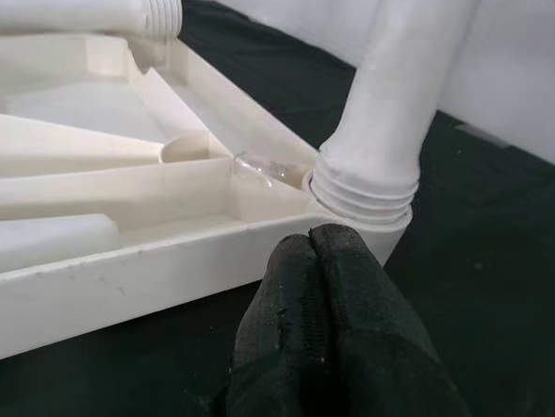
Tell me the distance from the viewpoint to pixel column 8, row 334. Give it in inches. about 5.4 inches
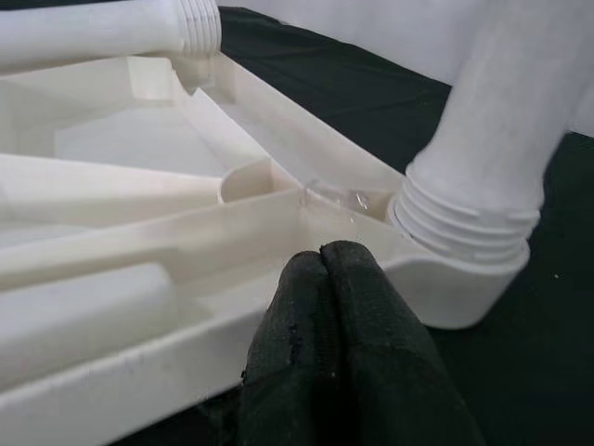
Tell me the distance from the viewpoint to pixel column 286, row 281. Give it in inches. about 3.2 inches
